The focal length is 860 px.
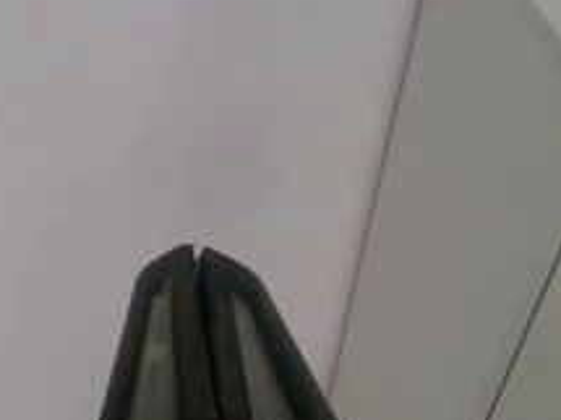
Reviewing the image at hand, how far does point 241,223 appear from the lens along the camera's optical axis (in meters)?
0.817

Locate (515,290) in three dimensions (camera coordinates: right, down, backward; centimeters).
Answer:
(12.8, 4.7, -50.5)

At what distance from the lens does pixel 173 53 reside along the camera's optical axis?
0.718 meters

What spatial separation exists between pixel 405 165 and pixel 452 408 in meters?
0.211

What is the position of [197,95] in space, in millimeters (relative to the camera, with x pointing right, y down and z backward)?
(-75, -96, -740)

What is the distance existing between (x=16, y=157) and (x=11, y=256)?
113mm

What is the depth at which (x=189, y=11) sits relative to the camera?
701mm

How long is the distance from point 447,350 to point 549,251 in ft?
0.483

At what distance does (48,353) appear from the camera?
0.882m

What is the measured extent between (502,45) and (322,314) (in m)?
0.411

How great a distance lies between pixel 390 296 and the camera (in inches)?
29.27

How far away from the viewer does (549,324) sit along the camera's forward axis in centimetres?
50.6

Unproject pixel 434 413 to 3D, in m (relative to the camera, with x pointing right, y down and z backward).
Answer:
(0.107, 0.146, -0.623)

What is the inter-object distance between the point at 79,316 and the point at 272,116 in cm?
29.2

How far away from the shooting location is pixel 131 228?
0.805m

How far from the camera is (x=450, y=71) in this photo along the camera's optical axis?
2.071 ft

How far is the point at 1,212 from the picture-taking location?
2.545ft

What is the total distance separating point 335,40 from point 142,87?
0.532 ft
